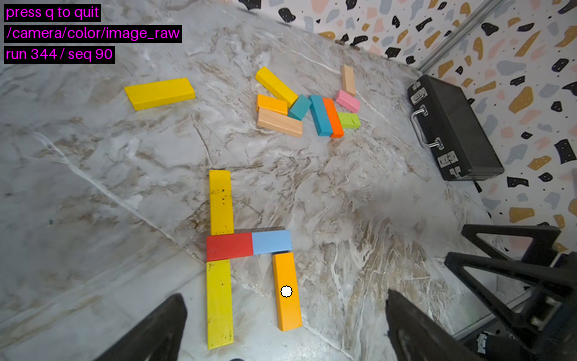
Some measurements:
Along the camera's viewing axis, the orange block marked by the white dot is 27.8 cm out.
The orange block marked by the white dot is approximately 3.2 cm in width.
